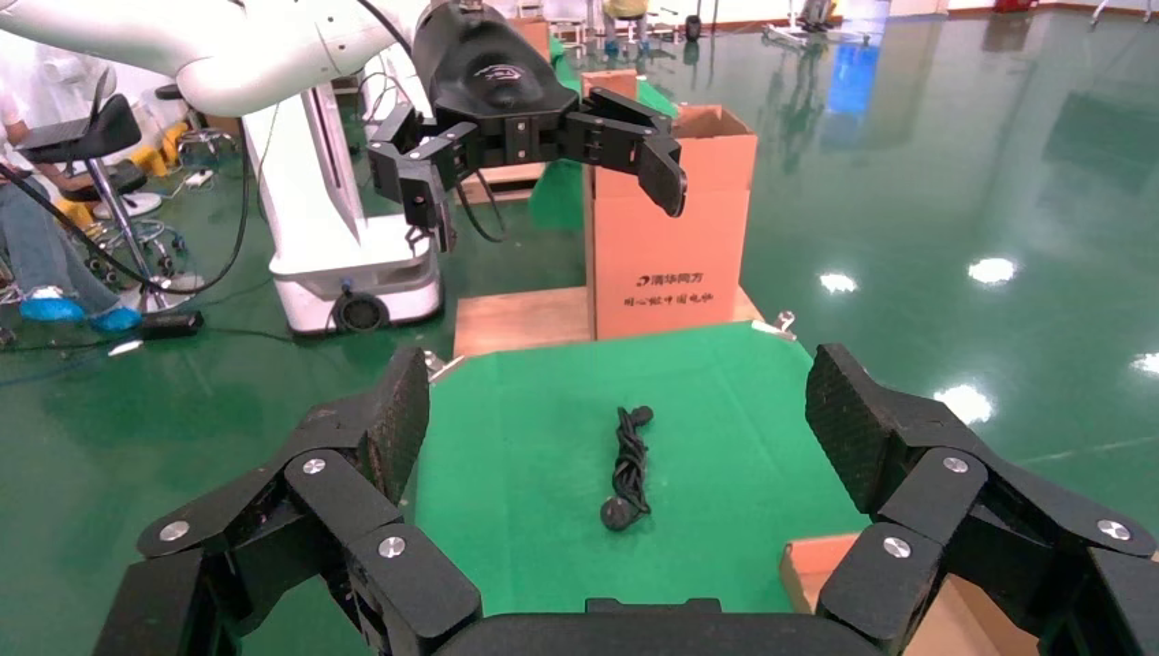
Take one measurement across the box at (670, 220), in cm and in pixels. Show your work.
Real size ≈ 41.0 cm
Edges: (587, 224), (745, 218)
Apparent size = √((745 - 587)² + (224 - 218)²) = 158 px
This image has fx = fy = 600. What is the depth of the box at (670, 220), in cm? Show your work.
Distance = focal length · real size / apparent size = 600 · 41.0 / 158 = 155.7 cm
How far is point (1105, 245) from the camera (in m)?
2.45
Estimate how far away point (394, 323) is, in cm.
213.2
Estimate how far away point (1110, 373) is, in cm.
179.3
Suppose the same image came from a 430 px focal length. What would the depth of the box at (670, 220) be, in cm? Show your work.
Distance = focal length · real size / apparent size = 430 · 41.0 / 158 = 111.6 cm
